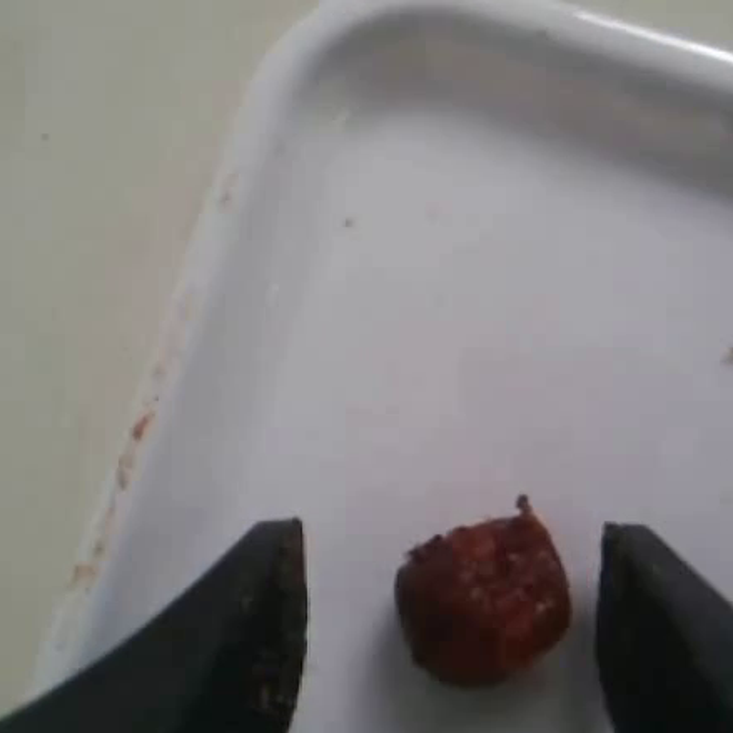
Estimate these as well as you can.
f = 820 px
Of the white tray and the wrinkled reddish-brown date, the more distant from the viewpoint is the white tray.
